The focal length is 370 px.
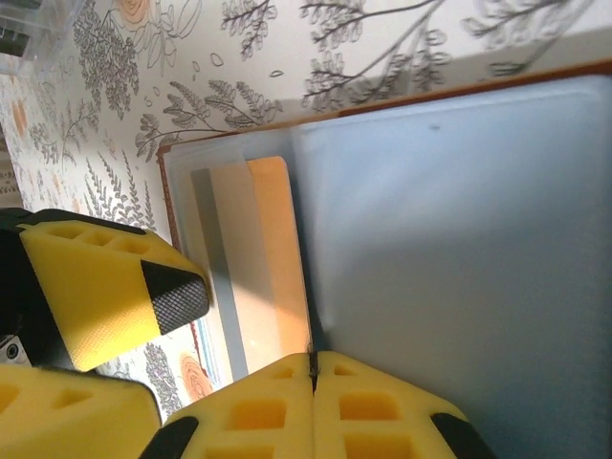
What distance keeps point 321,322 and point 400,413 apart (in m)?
0.034

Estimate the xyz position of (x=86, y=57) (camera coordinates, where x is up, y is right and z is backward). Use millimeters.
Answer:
(93, -121, -201)

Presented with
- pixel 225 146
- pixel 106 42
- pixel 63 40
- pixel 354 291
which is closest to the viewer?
pixel 354 291

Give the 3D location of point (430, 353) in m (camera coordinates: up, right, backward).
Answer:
(-0.025, 0.025, -0.075)

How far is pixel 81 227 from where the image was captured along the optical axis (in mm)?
133

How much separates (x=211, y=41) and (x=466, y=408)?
0.120 m

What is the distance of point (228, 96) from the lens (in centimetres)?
11.7

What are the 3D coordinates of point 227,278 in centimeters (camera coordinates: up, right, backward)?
(-1.6, -2.6, -11.8)

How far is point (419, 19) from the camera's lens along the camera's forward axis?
0.225 feet

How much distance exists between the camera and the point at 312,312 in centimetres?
9.9

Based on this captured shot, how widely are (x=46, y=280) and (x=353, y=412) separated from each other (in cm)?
11.0

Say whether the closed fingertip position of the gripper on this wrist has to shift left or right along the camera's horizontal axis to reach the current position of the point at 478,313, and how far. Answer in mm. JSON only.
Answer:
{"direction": "right", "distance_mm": 29}

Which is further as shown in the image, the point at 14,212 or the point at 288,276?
the point at 14,212

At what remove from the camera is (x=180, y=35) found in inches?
5.06

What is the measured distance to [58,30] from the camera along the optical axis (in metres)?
0.217

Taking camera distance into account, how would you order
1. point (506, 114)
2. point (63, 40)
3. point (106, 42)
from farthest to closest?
point (63, 40) > point (106, 42) > point (506, 114)

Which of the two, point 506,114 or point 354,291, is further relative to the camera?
point 354,291

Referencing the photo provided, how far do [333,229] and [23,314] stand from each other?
11.4 centimetres

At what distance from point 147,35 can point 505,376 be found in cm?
16.3

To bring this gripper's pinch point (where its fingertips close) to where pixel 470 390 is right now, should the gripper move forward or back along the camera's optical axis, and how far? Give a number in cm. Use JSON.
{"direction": "back", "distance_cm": 2.3}

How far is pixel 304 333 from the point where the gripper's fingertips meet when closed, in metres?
0.010

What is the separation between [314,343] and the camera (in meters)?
0.100

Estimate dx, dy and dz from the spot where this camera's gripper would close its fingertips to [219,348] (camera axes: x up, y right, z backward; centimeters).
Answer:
(-0.8, -3.4, -4.3)

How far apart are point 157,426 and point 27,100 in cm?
38.3

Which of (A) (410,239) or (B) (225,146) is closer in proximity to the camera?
(A) (410,239)

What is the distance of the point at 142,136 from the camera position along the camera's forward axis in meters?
0.172

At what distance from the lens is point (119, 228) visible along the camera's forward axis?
140 mm
